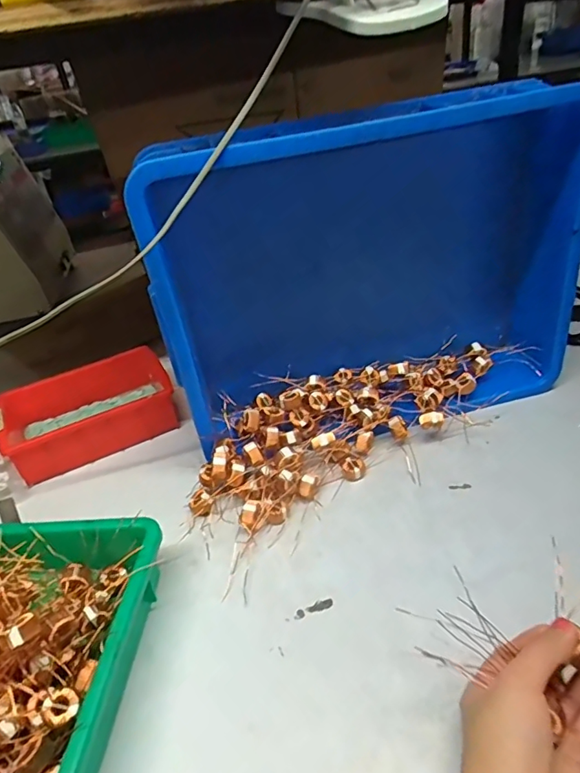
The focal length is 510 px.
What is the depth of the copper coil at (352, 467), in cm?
53.9
